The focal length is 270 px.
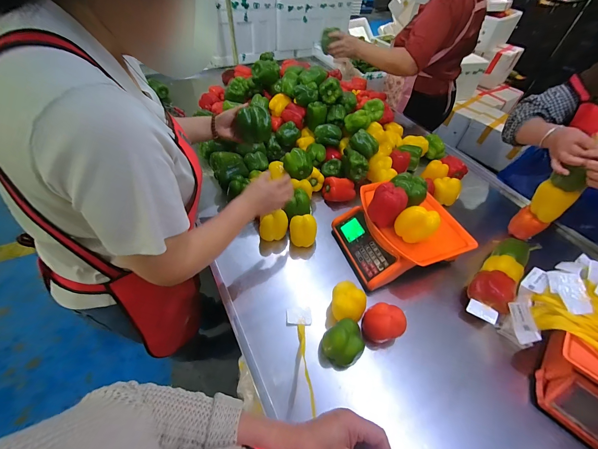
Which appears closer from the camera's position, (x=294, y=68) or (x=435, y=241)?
(x=435, y=241)

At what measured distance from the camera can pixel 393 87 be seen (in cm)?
144.6

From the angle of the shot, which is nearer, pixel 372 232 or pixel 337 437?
pixel 337 437

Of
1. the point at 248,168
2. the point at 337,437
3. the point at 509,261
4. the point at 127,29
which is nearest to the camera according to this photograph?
the point at 337,437

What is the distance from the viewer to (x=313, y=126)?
104.5cm

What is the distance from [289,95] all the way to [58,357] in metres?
1.581

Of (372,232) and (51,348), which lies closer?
(372,232)

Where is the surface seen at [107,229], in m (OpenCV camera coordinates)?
(-0.264, 0.006, 0.369)

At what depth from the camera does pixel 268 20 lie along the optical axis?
6.167 feet

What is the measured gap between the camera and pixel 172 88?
140.9 centimetres

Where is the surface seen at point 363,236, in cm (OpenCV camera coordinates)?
(18.3, 3.4, 76.2)

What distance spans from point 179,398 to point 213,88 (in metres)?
1.269

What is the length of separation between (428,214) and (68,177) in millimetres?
651

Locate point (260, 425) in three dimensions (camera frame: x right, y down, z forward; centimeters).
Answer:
(-4.5, 23.6, 31.4)

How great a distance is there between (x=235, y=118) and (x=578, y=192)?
943 mm

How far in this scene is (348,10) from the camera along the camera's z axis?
2.107 metres

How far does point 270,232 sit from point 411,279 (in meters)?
0.451

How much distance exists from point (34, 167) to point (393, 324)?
649 millimetres

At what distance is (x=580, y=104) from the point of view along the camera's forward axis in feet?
2.500

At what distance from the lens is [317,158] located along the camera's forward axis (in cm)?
93.8

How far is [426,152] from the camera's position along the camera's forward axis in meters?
1.126

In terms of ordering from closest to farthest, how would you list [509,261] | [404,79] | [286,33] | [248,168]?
[509,261] < [248,168] < [404,79] < [286,33]

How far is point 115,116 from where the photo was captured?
29.3 centimetres
